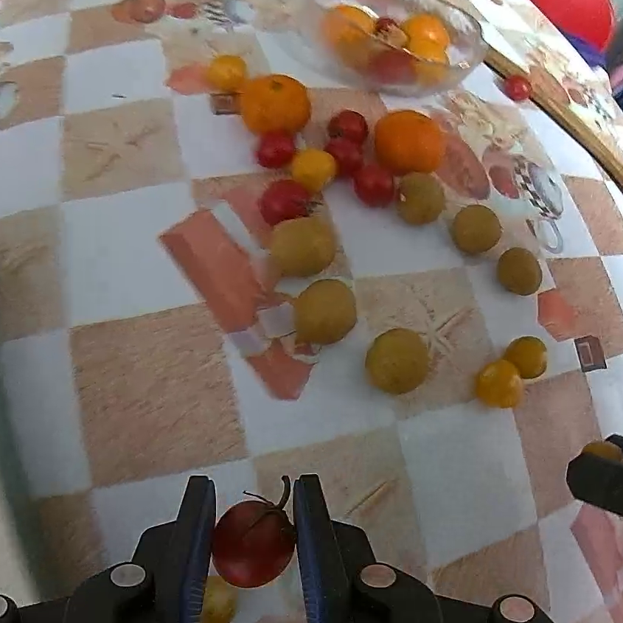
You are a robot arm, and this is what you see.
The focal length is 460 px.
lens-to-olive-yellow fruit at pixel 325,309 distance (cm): 17
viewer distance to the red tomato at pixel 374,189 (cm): 20
